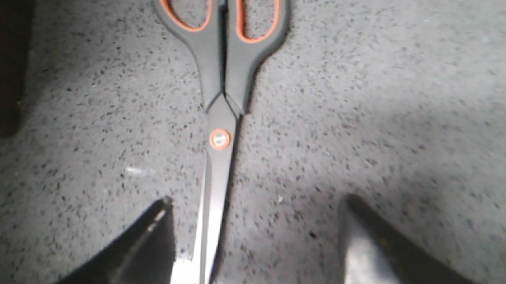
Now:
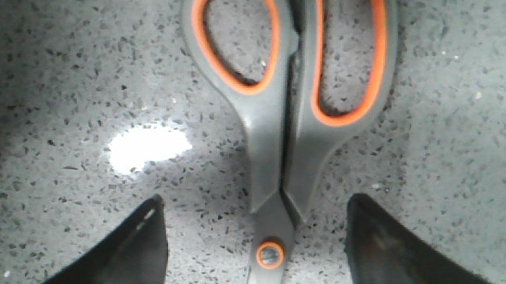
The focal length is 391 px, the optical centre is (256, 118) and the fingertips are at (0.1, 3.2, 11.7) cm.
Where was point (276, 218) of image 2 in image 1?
[221, 111]
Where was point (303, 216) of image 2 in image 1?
[240, 107]
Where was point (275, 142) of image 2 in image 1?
[216, 59]
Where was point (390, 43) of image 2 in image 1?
out of view
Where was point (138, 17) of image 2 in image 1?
[128, 6]
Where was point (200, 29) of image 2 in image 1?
[165, 1]
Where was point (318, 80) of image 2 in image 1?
[240, 19]
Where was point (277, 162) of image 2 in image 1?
[218, 73]
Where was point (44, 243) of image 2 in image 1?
[59, 161]
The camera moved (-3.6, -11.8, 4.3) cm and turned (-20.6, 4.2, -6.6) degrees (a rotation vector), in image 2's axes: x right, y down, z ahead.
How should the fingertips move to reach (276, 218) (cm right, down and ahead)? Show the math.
Match in image 1: (221, 111)
Lens distortion: small
Corrected for the turn = (221, 111) rotated by (20.6, -4.2, 6.6) degrees = (198, -44)
Parallax in y = -44 - 218 = -262 px
Pixels from centre = -44 - 118 = -162 px
Depth = (focal length * move down - pixels from centre * move ahead) / parallax = (391 * (-11.8) - (-162) * 4.3) / (-262) = (-4613.8 - (-696.6)) / (-262) = -3917.2 / (-262) = 15.0 cm
Right of the camera = (x - centre x) * depth / focal length = (276 - 256) * 15.0 / 391 = 0.8 cm
Down from the camera = (y - centre y) * depth / focal length = (218 - 118) * 15.0 / 391 = 3.8 cm
From the fingertips = (right, down, depth) - fingertips = (0.8, 3.8, 15.0) - (0.1, 3.2, 11.7) = (0.7, 0.6, 3.3) cm
Is that point where the fingertips would close? no
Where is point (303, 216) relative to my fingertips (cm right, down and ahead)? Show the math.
Match in image 1: (240, 107)
Lens distortion: small
Corrected for the turn = (240, 107) rotated by (20.6, -4.2, 6.6) degrees = (219, -46)
Parallax in y = -46 - 216 = -262 px
Pixels from centre = -46 - 118 = -164 px
Depth = (focal length * move down - pixels from centre * move ahead) / parallax = (391 * (-11.8) - (-164) * 4.3) / (-262) = (-4613.8 - (-705.2)) / (-262) = -3908.6 / (-262) = 14.9 cm
Right of the camera = (x - centre x) * depth / focal length = (303 - 256) * 14.9 / 391 = 1.8 cm
Down from the camera = (y - centre y) * depth / focal length = (216 - 118) * 14.9 / 391 = 3.7 cm
From the fingertips = (right, down, depth) - fingertips = (1.8, 3.7, 14.9) - (0.1, 3.2, 11.7) = (1.7, 0.5, 3.2) cm
Is that point where the fingertips would close? no
